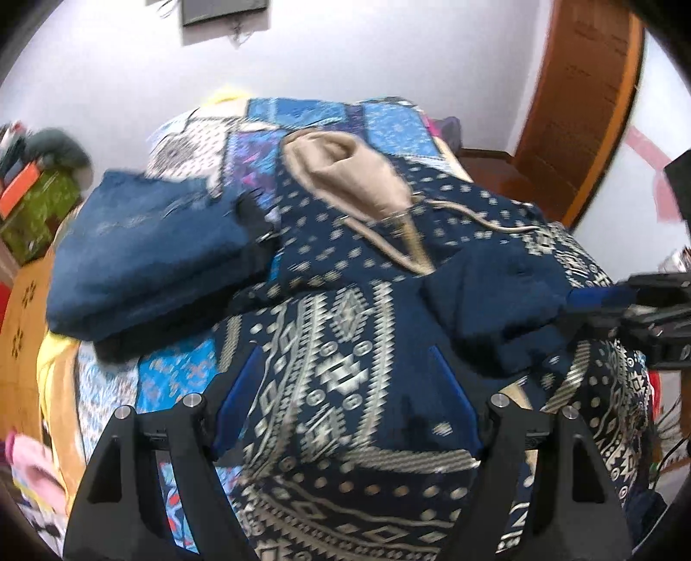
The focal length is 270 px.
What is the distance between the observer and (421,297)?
0.244 m

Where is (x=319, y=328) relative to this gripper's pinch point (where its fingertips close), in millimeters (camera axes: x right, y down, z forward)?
(-24, 10, 107)

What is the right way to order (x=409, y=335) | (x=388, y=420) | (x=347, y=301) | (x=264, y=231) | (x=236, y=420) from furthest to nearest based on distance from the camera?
(x=264, y=231) → (x=347, y=301) → (x=409, y=335) → (x=388, y=420) → (x=236, y=420)

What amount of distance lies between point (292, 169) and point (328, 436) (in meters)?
0.324

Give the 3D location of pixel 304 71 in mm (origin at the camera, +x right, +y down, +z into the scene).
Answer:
(-208, -1034, 1015)

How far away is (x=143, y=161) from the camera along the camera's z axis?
3.318 feet

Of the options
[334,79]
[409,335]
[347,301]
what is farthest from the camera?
[334,79]

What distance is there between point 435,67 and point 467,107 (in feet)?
1.373

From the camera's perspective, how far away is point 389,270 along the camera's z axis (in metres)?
0.274

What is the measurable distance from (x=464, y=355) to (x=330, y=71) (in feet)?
4.682

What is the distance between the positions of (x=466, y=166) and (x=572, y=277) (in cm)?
177.3

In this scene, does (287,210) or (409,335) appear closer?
(409,335)

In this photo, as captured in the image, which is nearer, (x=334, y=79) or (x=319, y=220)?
(x=319, y=220)

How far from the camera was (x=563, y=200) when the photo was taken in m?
1.405

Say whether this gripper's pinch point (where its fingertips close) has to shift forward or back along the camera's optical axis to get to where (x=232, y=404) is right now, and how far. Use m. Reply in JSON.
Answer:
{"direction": "back", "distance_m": 0.056}

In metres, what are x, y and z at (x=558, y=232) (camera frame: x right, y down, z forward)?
(0.277, -0.061, 0.262)

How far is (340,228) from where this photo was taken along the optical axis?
0.300 m

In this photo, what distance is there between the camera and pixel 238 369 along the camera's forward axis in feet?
0.286

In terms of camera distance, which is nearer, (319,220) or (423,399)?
(423,399)

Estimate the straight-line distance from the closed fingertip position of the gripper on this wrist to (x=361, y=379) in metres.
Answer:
0.084

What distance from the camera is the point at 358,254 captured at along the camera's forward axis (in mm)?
285

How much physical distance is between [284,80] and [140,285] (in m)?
1.309

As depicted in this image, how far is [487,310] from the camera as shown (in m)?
0.199

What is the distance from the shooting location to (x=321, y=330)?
0.236 metres

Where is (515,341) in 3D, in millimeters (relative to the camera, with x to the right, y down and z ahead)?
(136, 51, 179)

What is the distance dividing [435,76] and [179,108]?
1439 millimetres

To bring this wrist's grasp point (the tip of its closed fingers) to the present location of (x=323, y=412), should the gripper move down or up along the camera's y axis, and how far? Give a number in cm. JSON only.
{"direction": "down", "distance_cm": 7.0}
